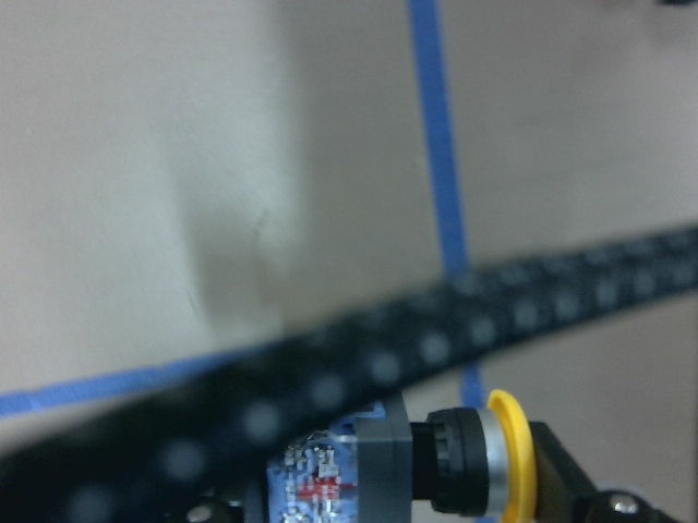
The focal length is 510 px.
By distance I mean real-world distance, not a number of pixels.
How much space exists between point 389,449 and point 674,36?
0.540 feet

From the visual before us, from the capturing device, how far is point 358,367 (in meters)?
0.174

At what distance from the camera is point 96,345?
18.7 centimetres

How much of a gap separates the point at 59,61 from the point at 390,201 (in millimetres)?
116

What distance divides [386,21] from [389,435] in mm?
127

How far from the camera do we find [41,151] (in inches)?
6.58

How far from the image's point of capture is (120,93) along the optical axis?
16.4 centimetres

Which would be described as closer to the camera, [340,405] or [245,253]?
[340,405]

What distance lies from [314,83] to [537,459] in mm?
129

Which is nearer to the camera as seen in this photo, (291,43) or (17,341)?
(291,43)

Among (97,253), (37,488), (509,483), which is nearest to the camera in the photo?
(509,483)

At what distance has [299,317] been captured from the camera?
18.9 centimetres

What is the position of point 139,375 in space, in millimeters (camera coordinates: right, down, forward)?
(-80, 42, 191)

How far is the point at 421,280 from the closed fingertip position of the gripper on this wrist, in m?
0.060

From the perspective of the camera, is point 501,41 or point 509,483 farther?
point 501,41

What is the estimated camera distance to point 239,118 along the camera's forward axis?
0.554 feet

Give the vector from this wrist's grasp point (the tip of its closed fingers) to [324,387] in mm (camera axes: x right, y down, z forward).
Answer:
(-21, -18, 2)

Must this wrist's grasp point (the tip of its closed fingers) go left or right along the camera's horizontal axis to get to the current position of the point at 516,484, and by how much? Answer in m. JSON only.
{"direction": "right", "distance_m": 0.024}

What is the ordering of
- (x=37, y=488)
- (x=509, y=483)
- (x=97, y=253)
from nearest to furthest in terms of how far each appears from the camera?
(x=509, y=483) < (x=37, y=488) < (x=97, y=253)

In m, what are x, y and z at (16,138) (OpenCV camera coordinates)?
(-0.110, -0.041, 0.165)

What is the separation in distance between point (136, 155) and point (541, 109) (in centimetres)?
13.9

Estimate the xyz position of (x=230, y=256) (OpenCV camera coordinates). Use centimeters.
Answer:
(-4.3, -0.3, 18.1)

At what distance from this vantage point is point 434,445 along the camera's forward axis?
126 mm

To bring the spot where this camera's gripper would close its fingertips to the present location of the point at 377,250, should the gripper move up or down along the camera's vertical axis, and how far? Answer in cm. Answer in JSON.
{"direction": "up", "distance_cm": 6.2}

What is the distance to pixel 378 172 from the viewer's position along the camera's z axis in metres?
0.176

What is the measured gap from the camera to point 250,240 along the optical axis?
180 mm

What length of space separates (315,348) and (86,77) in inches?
4.62
